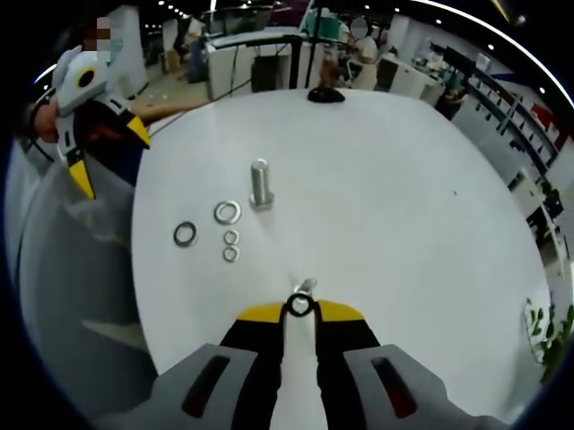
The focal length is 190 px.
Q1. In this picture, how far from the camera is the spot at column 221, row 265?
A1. Roughly 20.0 centimetres.

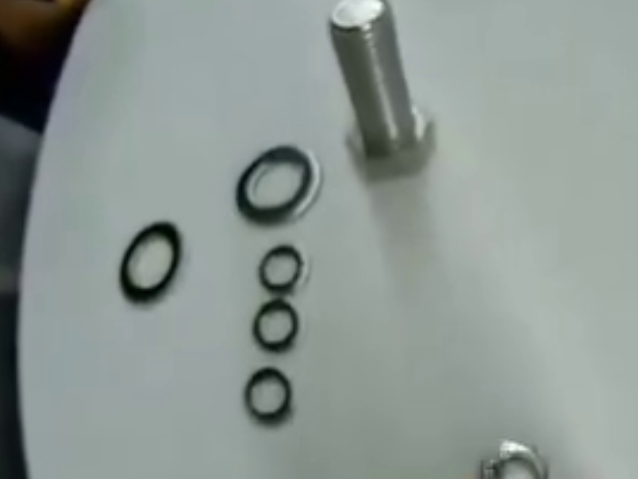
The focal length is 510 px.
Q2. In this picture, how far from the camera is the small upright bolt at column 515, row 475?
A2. Roughly 12.4 centimetres.

